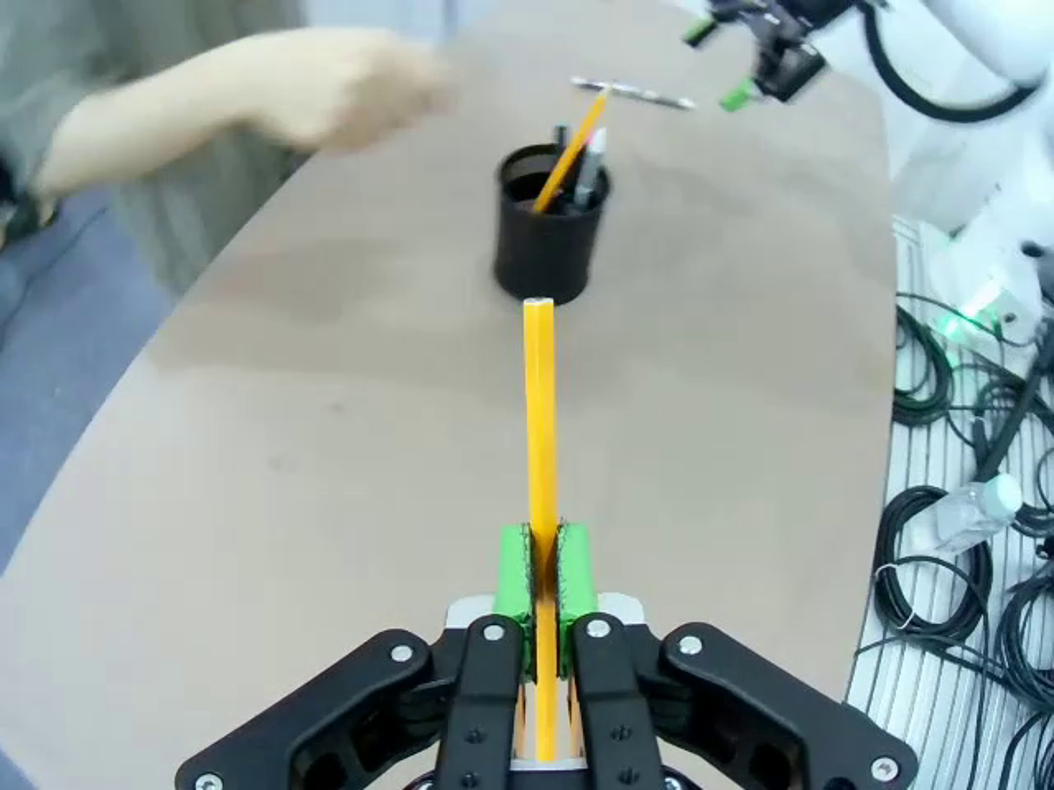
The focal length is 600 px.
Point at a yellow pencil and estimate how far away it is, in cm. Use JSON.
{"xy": [550, 188], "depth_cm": 42.0}
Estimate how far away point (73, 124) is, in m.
0.329
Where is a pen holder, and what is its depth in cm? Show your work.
Location: (544, 254)
Endpoints: (500, 217), (596, 229)
Size in the image = √((596 − 500)² + (229 − 217)²) = 97 px
Physical size ≈ 6.8 cm
Depth = focal length × physical size / size in the image = 600 × 6.8 / 97 = 42.1 cm
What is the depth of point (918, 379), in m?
0.633
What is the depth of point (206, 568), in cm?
35.1
